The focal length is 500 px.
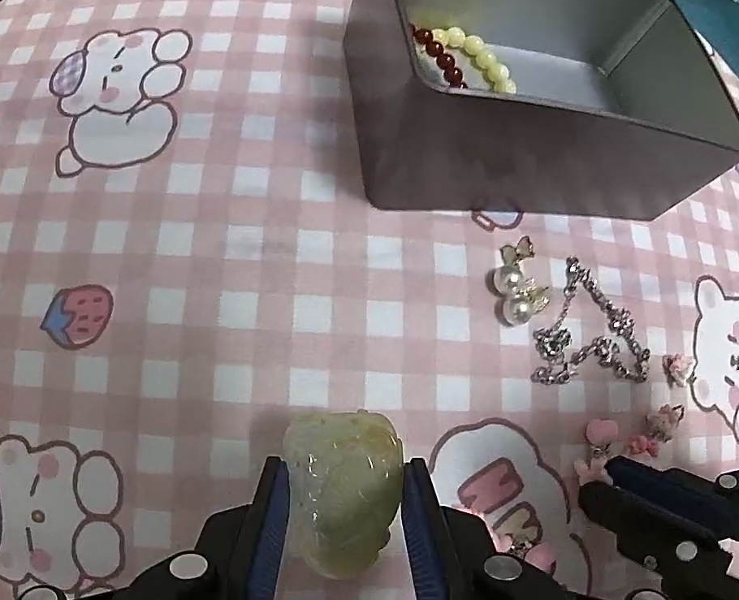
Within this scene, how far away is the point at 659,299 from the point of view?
197 mm

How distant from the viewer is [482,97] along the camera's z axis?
120 mm

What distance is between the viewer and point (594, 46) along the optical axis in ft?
0.710

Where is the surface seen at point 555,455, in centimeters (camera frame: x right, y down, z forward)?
(6.8, 5.5, 16.7)

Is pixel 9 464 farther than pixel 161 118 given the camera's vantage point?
No

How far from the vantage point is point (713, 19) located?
33.20 inches

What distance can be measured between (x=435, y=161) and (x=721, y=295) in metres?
0.172

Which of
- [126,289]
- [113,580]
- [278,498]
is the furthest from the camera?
[126,289]

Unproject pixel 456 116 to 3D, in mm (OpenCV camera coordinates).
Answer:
(24, -50, 128)

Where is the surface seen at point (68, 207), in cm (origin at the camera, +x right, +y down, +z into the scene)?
(-11.0, -3.7, 15.8)

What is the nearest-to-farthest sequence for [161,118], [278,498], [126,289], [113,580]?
[278,498], [113,580], [126,289], [161,118]

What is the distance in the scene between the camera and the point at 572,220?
0.198 meters

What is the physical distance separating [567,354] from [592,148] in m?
0.077

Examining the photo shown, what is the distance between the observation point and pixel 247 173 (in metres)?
0.175

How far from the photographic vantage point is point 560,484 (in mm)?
164

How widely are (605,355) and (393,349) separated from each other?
0.284 ft

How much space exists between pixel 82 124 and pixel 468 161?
0.149 meters

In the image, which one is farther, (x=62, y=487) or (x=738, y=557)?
(x=738, y=557)

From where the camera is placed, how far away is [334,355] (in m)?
0.162

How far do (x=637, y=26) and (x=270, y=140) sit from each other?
188 millimetres

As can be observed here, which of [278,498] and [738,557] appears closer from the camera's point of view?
[278,498]

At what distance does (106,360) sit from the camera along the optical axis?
146mm
